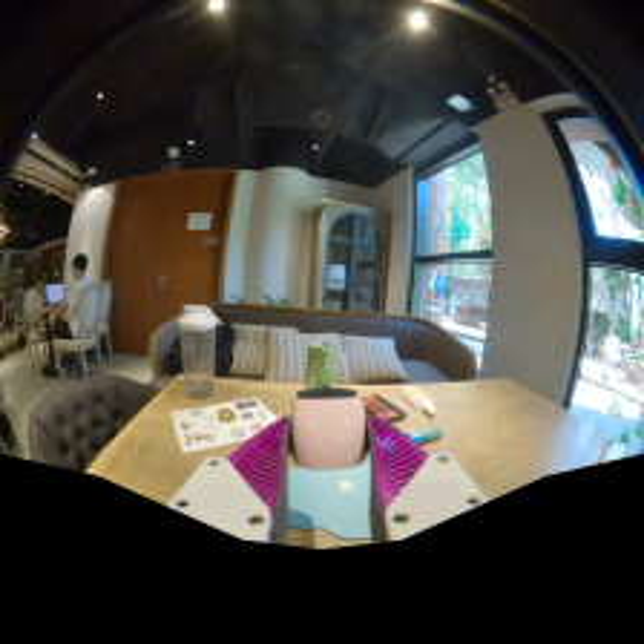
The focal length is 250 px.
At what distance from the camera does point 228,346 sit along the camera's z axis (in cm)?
134.8

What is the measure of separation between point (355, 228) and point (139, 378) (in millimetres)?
2921

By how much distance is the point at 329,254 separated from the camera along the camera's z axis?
2740mm

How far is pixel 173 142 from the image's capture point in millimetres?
2147

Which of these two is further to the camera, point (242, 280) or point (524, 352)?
point (242, 280)

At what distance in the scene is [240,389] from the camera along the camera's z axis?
0.61 metres

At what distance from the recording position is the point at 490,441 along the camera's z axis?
40.2 centimetres

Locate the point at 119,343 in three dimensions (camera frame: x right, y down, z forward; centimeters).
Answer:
(-275.9, 30.2, 255.1)

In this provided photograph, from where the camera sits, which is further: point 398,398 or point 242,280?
point 242,280

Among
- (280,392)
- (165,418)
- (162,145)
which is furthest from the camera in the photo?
(162,145)

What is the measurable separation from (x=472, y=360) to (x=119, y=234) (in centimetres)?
405.3

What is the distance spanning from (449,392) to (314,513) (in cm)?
58.7

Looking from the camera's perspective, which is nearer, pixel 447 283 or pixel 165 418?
pixel 165 418

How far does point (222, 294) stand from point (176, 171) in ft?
6.33

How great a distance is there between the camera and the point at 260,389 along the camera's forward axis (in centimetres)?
62.9

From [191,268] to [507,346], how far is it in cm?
323.0

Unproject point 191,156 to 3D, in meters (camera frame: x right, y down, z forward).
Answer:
(-1.782, -2.233, 2.492)

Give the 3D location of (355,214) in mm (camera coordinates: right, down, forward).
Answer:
(376, -1241, 2720)

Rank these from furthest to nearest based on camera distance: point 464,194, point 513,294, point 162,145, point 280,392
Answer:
point 162,145 → point 464,194 → point 513,294 → point 280,392

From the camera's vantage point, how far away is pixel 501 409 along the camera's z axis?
1.778ft

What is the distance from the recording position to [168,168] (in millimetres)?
2423

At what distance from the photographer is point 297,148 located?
2.57 m

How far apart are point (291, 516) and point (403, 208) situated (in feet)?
9.68
